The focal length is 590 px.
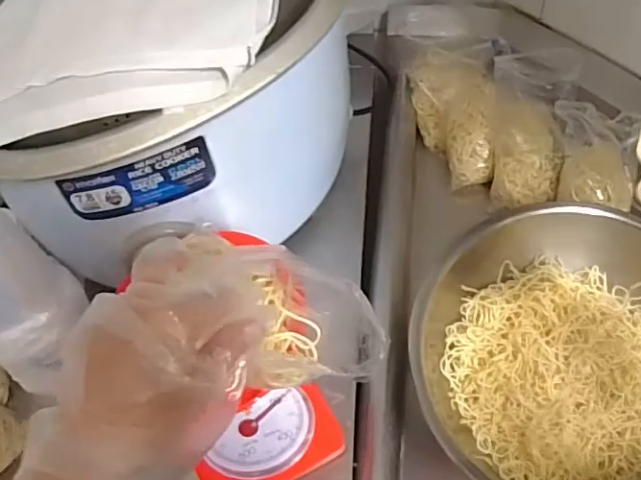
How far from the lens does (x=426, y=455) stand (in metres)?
0.594

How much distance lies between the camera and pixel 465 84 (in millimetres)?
767

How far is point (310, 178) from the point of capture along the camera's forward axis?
661 mm

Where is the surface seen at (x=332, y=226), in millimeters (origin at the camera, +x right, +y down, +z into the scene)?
(16, -17, 768)

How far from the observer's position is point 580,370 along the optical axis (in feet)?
1.839

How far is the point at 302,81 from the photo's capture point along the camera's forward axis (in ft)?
1.947

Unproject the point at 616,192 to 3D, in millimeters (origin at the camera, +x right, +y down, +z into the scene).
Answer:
(351, -66, 646)

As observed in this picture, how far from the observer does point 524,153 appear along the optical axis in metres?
0.710

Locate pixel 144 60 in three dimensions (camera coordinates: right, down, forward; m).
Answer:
(-0.136, -0.139, 0.426)

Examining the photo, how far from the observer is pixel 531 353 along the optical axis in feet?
1.834

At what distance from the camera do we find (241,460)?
498mm

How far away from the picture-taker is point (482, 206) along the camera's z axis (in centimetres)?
77.7
